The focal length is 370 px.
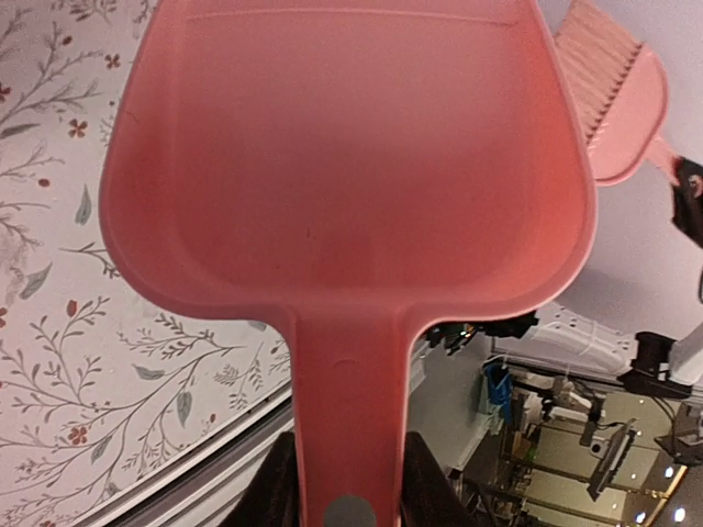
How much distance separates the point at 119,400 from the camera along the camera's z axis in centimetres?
22.9

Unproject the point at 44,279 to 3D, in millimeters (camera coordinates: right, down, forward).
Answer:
(-196, 13, 187)

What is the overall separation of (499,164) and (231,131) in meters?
0.09

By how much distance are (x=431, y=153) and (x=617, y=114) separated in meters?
0.20

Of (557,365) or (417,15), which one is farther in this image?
(557,365)

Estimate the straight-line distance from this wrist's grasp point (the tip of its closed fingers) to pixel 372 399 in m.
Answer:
0.03

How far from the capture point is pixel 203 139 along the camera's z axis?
0.11 metres

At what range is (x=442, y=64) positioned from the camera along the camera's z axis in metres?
0.11

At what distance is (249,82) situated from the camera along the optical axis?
0.11m

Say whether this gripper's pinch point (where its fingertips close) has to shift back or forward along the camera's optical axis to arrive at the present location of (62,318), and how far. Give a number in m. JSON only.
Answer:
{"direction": "forward", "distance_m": 0.103}

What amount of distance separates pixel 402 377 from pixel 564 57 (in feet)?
0.77

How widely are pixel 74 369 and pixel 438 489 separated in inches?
9.90

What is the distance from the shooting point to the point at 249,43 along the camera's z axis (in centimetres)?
11.0

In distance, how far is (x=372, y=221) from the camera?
0.11 meters

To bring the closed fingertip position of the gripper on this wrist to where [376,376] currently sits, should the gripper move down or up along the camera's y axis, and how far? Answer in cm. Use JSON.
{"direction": "up", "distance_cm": 2.8}

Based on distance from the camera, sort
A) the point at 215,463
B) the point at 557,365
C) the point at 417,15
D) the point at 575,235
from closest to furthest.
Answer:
the point at 575,235 → the point at 417,15 → the point at 215,463 → the point at 557,365

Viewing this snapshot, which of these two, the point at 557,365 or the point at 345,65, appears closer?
the point at 345,65

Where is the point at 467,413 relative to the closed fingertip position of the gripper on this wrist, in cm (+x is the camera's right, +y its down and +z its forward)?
(27.6, 30.8, 69.8)

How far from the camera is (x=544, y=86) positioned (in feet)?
0.34

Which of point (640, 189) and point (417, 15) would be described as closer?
point (417, 15)

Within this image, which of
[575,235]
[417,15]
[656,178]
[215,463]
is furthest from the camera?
[656,178]

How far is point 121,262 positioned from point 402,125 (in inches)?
3.49

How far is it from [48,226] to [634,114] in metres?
0.41

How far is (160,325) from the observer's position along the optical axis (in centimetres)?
25.6

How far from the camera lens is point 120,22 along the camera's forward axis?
0.648 feet

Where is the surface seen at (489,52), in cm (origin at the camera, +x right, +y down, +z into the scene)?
(4.9, -7.1, 11.0)

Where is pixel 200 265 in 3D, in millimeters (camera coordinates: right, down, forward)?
(-45, 2, 108)
